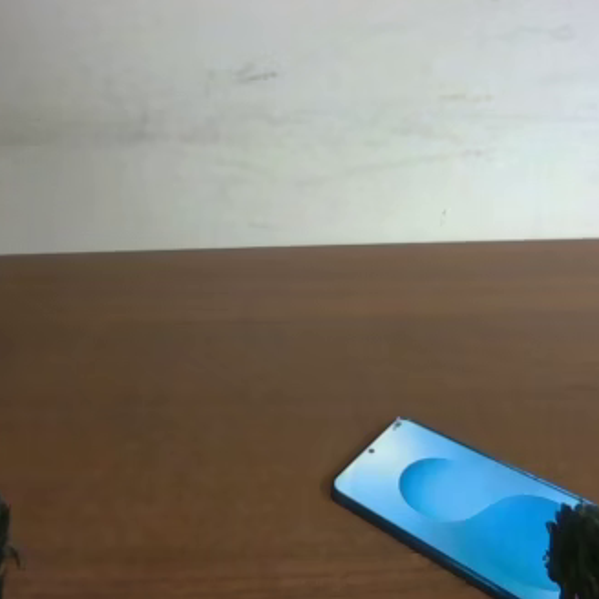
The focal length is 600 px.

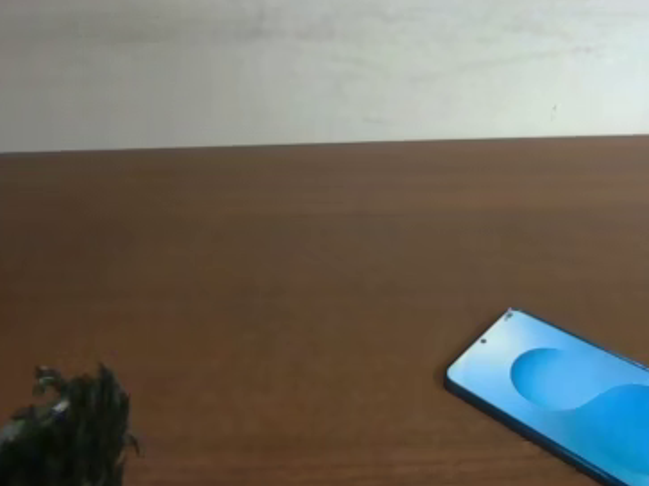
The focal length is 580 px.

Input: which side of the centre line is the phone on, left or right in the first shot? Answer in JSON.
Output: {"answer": "right"}
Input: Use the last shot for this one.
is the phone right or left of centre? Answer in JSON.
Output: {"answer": "right"}
